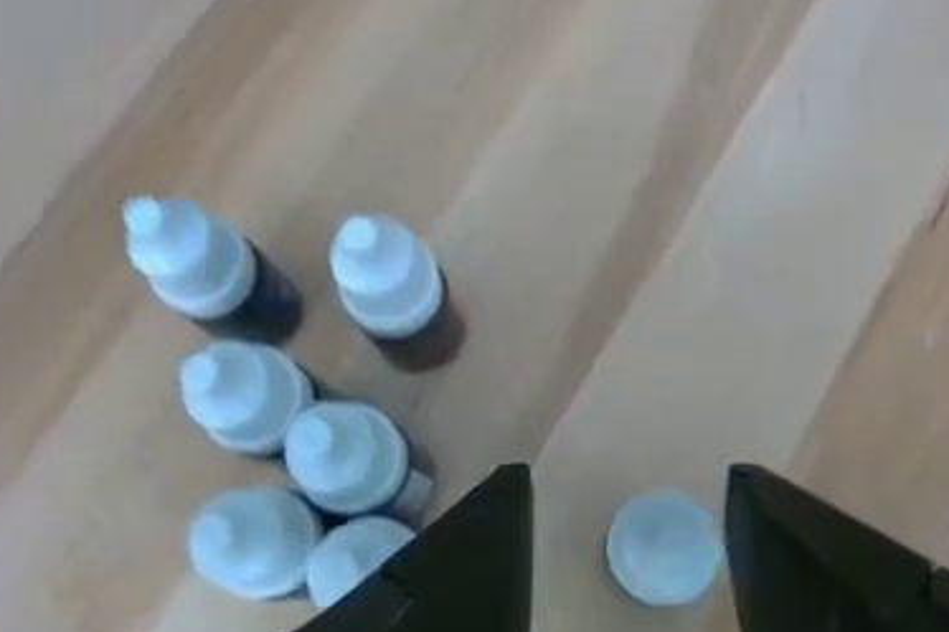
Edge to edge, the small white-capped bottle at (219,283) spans 1.7 cm.
